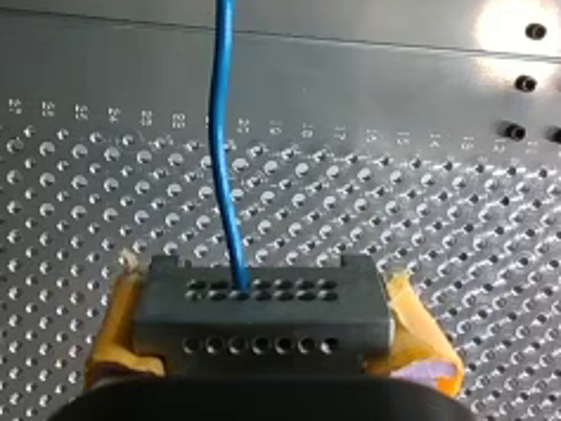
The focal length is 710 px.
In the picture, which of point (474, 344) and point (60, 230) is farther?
point (474, 344)

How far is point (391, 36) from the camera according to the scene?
42.4 cm

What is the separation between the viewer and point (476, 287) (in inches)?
18.89

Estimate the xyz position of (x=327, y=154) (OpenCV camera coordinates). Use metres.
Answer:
(0.030, -0.035, 0.446)

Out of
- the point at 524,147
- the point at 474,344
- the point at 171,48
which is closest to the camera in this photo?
the point at 171,48

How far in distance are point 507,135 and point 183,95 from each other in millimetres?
201

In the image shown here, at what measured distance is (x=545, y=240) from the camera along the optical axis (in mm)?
471

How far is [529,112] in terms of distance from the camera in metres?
0.443

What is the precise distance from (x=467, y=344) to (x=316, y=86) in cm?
20.6

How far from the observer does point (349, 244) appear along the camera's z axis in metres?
0.466

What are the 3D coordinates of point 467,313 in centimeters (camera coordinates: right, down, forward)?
(12.5, 6.9, 48.5)

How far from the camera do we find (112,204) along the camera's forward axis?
44.9 cm

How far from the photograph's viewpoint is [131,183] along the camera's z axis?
0.445 meters

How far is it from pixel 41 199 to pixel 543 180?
0.317 m

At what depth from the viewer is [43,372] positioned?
0.488m

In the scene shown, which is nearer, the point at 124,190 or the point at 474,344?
the point at 124,190

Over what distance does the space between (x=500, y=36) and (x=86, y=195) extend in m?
0.270
